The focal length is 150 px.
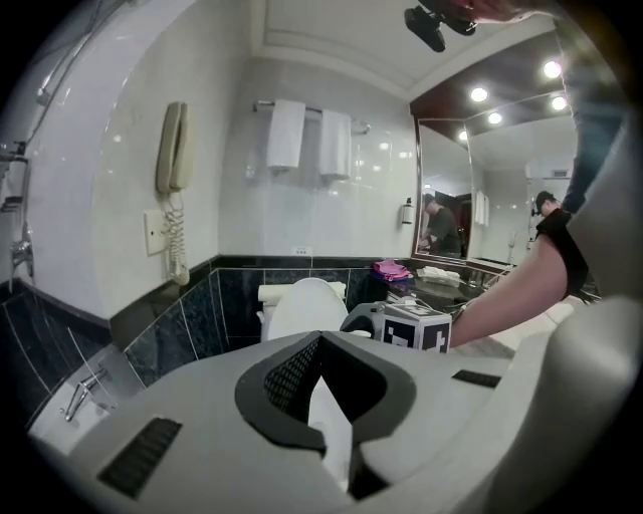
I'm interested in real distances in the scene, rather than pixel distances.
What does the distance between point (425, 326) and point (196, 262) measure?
0.619 m

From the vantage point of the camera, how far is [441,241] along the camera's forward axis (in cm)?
87.9

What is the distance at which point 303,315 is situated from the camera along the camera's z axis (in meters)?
0.589

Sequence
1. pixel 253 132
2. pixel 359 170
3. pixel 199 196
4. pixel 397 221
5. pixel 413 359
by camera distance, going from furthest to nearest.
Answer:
pixel 397 221 > pixel 359 170 > pixel 253 132 > pixel 199 196 > pixel 413 359

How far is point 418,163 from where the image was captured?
849mm

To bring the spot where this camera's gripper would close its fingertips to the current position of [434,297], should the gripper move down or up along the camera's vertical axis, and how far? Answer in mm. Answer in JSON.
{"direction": "down", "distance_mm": 126}

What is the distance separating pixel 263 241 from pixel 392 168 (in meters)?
0.860

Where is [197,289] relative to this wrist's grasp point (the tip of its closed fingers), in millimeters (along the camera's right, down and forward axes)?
(-435, 65, 330)

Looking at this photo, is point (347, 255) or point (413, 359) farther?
point (347, 255)

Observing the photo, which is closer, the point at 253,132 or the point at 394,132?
the point at 253,132

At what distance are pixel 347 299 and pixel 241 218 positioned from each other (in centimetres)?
72.2

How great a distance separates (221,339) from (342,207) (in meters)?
0.915

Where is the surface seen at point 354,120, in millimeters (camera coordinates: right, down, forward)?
(188, -746, 666)

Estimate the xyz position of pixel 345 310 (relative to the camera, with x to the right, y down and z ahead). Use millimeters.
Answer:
(107, 237, 628)

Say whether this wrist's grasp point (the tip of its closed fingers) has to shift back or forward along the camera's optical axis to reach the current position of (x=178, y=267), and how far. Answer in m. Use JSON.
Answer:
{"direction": "forward", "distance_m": 0.164}

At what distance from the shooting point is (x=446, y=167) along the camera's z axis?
0.872m

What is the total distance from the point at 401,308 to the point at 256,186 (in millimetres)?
719

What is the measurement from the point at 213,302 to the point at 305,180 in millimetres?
712

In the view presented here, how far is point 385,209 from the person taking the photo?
84.2cm

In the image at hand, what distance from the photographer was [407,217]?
0.834 m

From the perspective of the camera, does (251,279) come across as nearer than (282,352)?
No

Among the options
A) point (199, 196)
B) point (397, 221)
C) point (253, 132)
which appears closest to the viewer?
point (199, 196)

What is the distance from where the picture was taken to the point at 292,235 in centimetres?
72.4

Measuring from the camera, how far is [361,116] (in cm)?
69.3

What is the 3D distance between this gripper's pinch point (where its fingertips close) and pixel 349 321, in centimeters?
18.8

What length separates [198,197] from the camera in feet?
1.371

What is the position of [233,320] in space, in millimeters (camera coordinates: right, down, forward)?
(-464, 350, 716)
